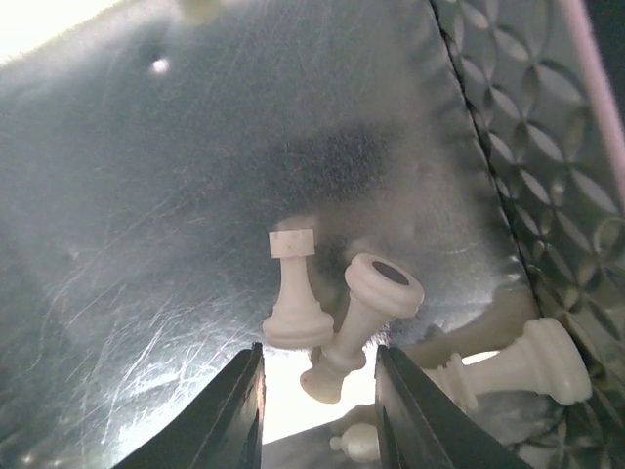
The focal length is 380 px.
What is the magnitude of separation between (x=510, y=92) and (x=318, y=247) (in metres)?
0.06

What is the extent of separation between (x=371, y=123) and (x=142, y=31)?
0.205 feet

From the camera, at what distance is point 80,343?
0.11 metres

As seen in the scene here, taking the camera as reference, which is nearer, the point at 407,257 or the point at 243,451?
the point at 243,451

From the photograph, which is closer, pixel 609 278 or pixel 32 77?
pixel 609 278

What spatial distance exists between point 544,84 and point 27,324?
0.465 ft

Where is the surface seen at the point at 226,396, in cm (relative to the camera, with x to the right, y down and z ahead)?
(-1.4, 2.8, 6.7)

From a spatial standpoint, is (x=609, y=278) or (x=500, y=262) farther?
(x=500, y=262)

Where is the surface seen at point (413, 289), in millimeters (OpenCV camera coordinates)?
(24, 12, 88)

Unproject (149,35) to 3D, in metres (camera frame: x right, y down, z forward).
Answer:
(-0.040, -0.051, 0.096)

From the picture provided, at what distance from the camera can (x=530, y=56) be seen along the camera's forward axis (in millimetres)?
61

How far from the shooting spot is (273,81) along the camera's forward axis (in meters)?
0.10

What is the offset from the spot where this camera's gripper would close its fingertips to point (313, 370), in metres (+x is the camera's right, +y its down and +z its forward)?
(-0.001, 0.005, 0.013)

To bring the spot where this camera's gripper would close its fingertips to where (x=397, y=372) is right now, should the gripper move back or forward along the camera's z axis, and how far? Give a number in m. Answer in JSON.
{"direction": "back", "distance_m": 0.021}

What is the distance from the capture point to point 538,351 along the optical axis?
8.6 cm

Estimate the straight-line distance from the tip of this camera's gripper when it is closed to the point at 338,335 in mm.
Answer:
10

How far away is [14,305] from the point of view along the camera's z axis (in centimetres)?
11.2

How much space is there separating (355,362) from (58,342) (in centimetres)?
8.8

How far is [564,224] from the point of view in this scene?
71 millimetres

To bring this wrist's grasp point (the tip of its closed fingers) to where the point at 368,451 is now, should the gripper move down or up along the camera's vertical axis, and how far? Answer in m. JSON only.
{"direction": "down", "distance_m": 0.026}

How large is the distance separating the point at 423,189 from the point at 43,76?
0.10 m

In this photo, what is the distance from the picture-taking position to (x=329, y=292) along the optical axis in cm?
10.4

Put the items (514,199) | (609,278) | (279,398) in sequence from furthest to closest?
(279,398) → (514,199) → (609,278)

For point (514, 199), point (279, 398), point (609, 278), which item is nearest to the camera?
point (609, 278)

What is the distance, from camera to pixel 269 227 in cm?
10.2

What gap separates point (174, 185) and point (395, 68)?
0.209 ft

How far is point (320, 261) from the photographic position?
0.337ft
